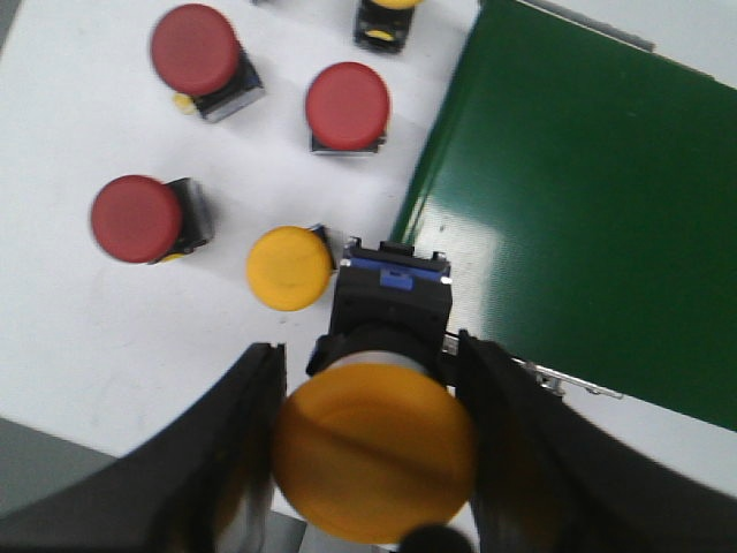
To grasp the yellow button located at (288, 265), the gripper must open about 37 millimeters.
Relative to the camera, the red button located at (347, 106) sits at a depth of 247 millimeters.
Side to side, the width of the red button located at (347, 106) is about 37 millimeters.
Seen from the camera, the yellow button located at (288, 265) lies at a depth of 253 millimeters.
